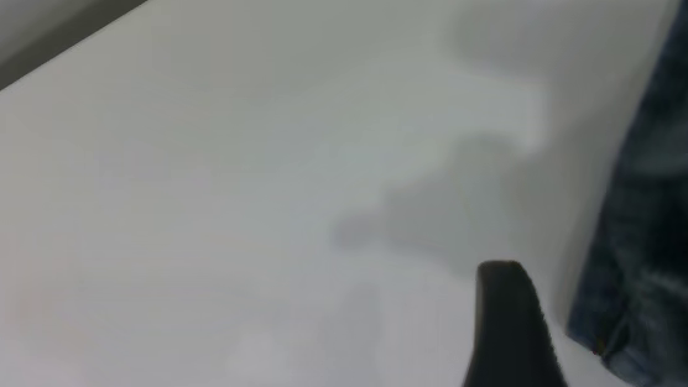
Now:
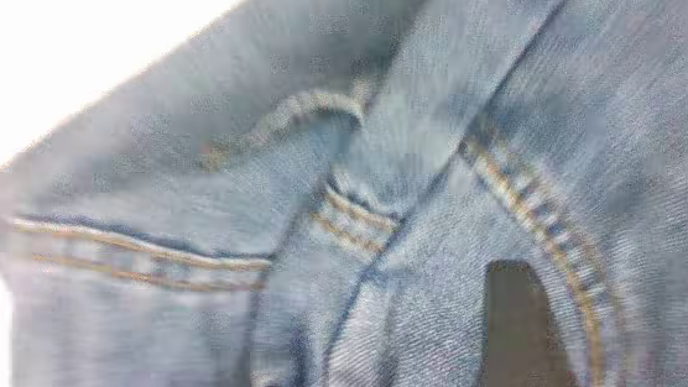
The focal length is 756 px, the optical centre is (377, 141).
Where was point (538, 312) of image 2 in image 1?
on the gripper
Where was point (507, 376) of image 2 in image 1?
on the gripper
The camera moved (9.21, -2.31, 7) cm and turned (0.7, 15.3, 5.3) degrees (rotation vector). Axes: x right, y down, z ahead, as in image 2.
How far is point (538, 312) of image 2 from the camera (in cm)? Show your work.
Match in image 1: it moves with the camera, so can't triangulate
Depth ≈ 10.6 cm
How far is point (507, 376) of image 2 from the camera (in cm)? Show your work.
Match in image 1: it moves with the camera, so can't triangulate
Depth ≈ 9.2 cm
